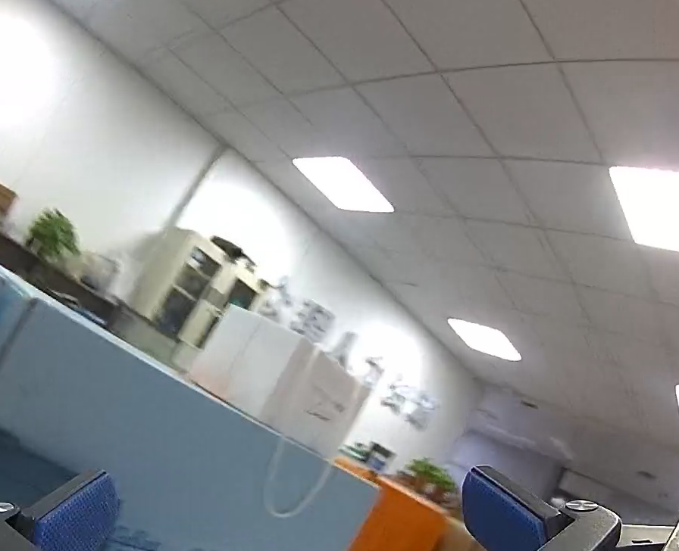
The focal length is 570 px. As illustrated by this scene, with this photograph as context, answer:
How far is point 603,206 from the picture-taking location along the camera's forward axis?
2540 millimetres

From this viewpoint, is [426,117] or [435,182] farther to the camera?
[435,182]

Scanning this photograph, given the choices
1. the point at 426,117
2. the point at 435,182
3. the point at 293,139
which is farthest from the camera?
the point at 293,139

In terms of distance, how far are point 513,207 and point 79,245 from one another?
276.5 centimetres

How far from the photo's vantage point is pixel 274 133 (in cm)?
377.1

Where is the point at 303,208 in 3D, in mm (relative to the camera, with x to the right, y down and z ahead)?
(-297, -564, 4729)

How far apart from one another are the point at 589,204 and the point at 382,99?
115.6 centimetres

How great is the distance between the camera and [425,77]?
245.5cm

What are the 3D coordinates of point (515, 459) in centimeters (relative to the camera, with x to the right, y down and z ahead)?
(210.9, 211.4, 619.1)

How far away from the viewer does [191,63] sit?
3.375 m

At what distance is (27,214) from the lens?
3336mm

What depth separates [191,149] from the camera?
13.455 feet

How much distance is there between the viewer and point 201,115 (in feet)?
13.161

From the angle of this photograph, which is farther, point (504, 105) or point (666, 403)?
point (666, 403)

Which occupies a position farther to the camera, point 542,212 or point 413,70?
point 542,212

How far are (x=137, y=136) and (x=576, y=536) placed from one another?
4.154 m

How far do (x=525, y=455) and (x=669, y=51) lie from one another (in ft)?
18.285

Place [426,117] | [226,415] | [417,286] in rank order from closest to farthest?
[226,415] < [426,117] < [417,286]

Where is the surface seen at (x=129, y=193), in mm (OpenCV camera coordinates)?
(-1475, -608, 3800)

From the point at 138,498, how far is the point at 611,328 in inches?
148.19

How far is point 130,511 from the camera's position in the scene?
378 millimetres

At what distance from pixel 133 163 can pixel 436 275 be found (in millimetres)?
2494

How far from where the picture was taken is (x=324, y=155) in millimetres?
3697
